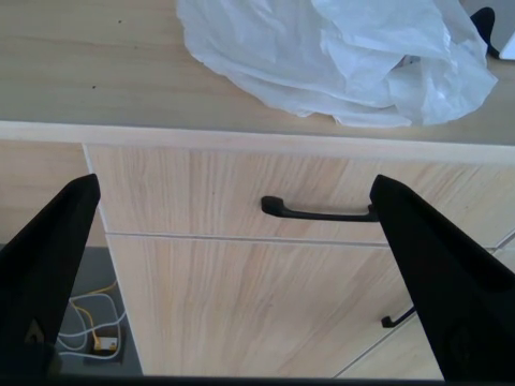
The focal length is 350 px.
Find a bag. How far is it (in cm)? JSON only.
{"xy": [376, 63], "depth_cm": 23.5}
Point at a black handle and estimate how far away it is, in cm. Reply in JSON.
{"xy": [390, 323], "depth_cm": 55.7}
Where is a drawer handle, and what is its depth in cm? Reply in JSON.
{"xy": [273, 205], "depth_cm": 35.0}
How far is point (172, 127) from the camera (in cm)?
29.4
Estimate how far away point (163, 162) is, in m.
0.321
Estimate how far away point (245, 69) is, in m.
0.306
